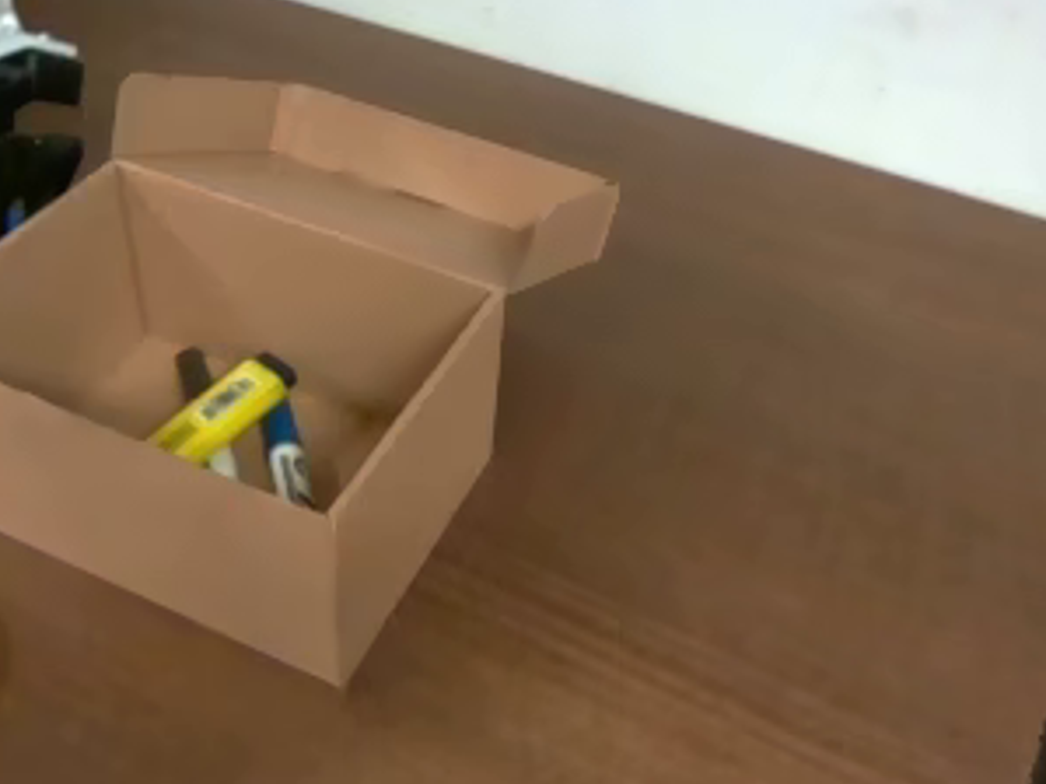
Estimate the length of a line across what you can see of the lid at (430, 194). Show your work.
Physical span ≈ 23.6 cm
Opposite edges: (121, 91), (598, 251)
Span in the image = sqrt((598 - 121)^2 + (251 - 91)^2) = 503 px
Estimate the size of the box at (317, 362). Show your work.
Physical span ≈ 21.4 cm
Opposite edges: (24, 228), (492, 443)
Span in the image = sqrt((492 - 24)^2 + (443 - 228)^2) = 515 px
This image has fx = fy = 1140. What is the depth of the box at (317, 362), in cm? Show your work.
Distance from the camera = focal length * physical span / span in the image = 1140 * 21.4 / 515 = 47.4 cm
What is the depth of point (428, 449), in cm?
43.1
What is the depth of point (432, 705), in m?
0.428
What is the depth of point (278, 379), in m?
0.499
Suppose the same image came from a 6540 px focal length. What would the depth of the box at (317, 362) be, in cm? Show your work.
Distance from the camera = focal length * physical span / span in the image = 6540 * 21.4 / 515 = 271.8 cm
